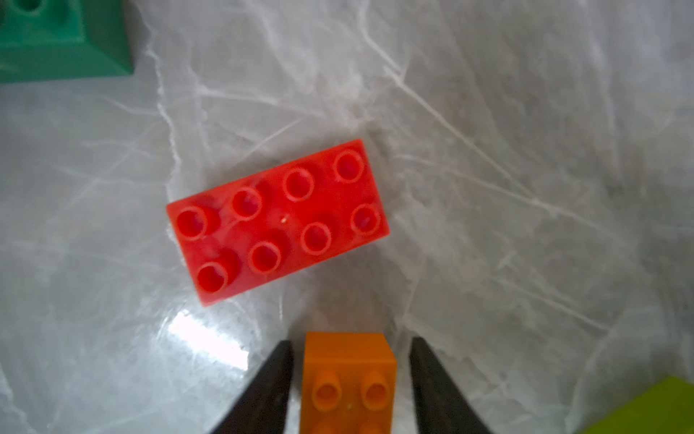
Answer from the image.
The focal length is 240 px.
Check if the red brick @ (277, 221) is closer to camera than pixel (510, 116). Yes.
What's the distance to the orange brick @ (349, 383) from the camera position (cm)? 8.1 cm.
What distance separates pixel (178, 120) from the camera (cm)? 9.0 cm.
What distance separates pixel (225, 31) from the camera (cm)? 9.1 cm.
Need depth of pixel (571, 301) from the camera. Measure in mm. 114 mm.
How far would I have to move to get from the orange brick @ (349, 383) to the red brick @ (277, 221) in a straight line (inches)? 2.2 in.
